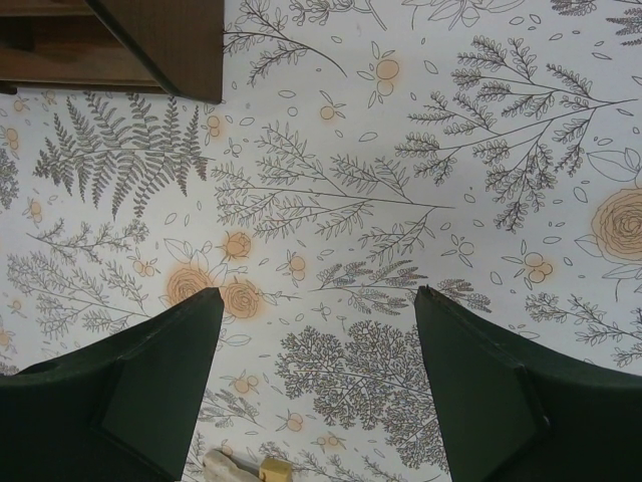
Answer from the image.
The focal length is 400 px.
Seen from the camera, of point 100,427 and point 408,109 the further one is point 408,109.
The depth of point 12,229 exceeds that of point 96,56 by 10.4 cm.
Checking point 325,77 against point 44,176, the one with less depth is point 325,77.
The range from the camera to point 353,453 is 27.7 cm.
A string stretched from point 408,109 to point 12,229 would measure 33.4 cm.
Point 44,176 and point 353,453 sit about 31.7 cm from each other.
